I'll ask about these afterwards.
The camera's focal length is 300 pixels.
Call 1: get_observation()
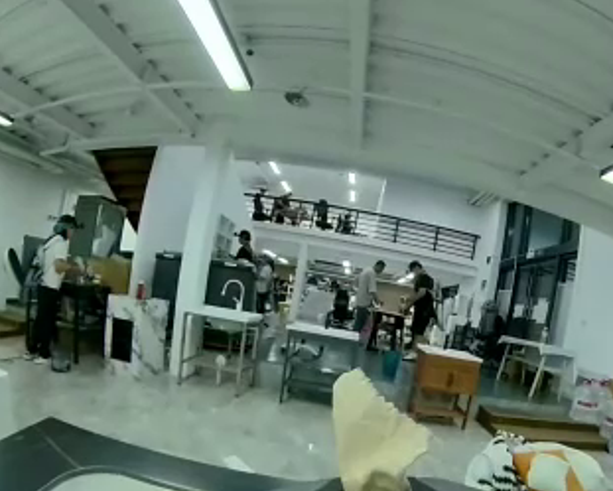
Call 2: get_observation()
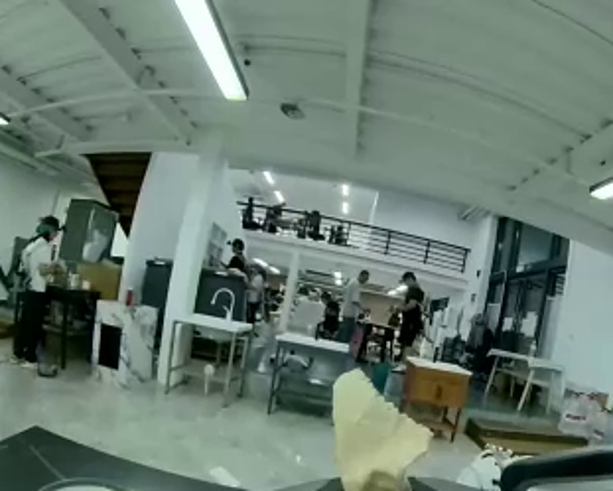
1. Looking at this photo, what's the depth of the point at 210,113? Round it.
About 3.6 meters.
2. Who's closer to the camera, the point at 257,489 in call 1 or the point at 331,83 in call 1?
The point at 257,489 in call 1 is in front.
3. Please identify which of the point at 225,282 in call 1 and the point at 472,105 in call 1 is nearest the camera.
The point at 472,105 in call 1.
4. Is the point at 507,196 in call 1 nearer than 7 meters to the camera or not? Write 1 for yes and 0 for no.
1
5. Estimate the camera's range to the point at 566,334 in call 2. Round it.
Approximately 3.7 meters.
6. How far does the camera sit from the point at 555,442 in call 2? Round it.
It's roughly 2.1 meters from the lens.
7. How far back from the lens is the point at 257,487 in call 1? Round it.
0.4 meters.
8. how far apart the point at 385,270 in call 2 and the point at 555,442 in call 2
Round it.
About 3.7 meters.
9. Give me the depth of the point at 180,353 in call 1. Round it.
About 3.1 meters from the camera.
